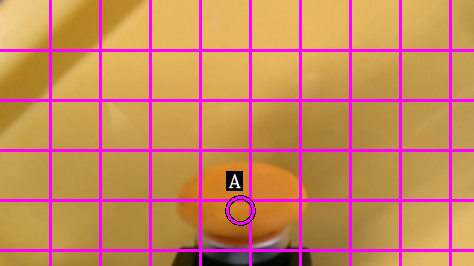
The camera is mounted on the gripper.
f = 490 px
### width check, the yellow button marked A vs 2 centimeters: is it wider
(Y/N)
Y

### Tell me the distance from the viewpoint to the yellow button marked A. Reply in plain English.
The distance between the lens and the yellow button marked A is 13.6 centimeters.

